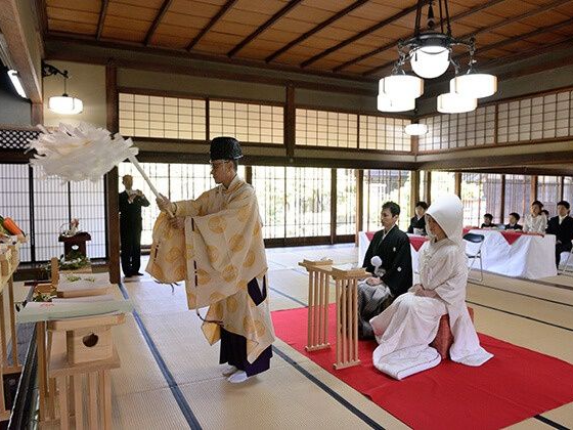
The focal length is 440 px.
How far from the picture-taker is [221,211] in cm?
272

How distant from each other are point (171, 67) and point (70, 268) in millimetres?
4742

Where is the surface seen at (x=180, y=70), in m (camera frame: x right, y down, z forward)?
(-1.83, -2.50, 7.54)

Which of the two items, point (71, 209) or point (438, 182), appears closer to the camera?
point (71, 209)

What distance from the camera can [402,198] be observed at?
11891 millimetres

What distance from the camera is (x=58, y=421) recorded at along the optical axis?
7.94ft

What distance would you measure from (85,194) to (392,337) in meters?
5.64

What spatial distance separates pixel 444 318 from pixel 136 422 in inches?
90.8

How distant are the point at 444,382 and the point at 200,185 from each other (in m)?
8.16

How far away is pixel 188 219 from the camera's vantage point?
2.60 meters

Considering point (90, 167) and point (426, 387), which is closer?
point (90, 167)

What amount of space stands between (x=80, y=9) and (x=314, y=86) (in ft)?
15.0

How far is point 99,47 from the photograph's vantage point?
7.00 m

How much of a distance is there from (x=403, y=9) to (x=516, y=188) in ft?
27.1

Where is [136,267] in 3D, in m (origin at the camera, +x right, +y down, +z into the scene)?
(-2.35, 0.83, 6.85)

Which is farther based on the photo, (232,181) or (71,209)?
(71,209)

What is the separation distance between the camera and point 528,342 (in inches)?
150

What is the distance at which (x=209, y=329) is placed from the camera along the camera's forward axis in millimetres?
3129

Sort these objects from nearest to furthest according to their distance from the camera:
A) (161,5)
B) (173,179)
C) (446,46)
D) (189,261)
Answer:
(189,261) < (446,46) < (161,5) < (173,179)

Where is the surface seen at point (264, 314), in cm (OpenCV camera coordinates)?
(-15, 68, 297)

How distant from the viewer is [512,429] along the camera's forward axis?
7.79ft

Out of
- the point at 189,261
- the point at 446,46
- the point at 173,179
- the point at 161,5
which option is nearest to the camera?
the point at 189,261

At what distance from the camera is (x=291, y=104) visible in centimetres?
877
